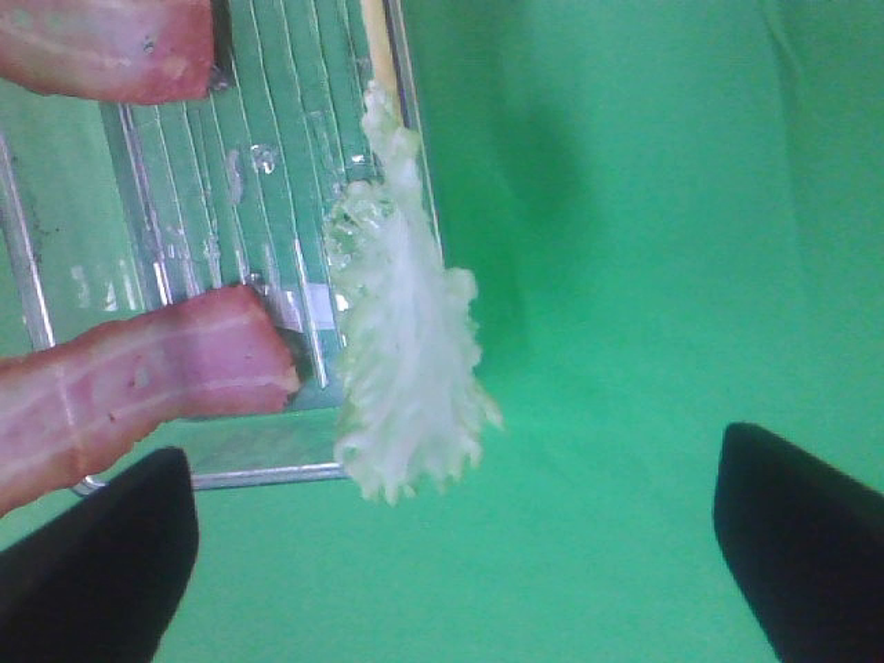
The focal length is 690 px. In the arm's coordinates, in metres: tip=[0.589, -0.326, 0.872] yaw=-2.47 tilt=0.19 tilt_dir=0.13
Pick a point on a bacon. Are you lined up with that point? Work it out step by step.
Bacon: at (80, 399)
Going straight down, the gripper lands at: (466, 395)
Gap right in the image ≈ -0.130 m
Gap up in the image ≈ -0.028 m
Image right, in the arm's axes = (cos(yaw), sin(yaw)) = (cos(-2.47), sin(-2.47)) = (-0.783, -0.622)
Image up, in the arm's axes = (-sin(yaw), cos(yaw)) = (0.622, -0.783)
Move = gap right × image right + gap up × image up = -0.130 × (-0.783, -0.622) + (-0.028) × (0.622, -0.783) = (0.084, 0.103) m
New position = tip + move = (0.589, -0.326) + (0.084, 0.103) = (0.673, -0.223) m
Distance to move = √(0.084² + 0.103²) = 0.133 m
Lined up (within 0.02 m)? 0.133 ≥ 0.02, so no
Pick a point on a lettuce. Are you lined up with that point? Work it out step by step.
Lettuce: at (416, 410)
Going straight down, the gripper lands at: (466, 395)
Gap right in the image ≈ -0.014 m
Gap up in the image ≈ -0.012 m
Image right, in the arm's axes = (cos(yaw), sin(yaw)) = (cos(-2.47), sin(-2.47)) = (-0.783, -0.622)
Image up, in the arm's axes = (-sin(yaw), cos(yaw)) = (0.622, -0.783)
Move = gap right × image right + gap up × image up = -0.014 × (-0.783, -0.622) + (-0.012) × (0.622, -0.783) = (0.003, 0.018) m
New position = tip + move = (0.589, -0.326) + (0.003, 0.018) = (0.592, -0.308) m
Distance to move = √(0.003² + 0.018²) = 0.018 m
Lined up (within 0.02 m)? 0.018 < 0.02, so yes
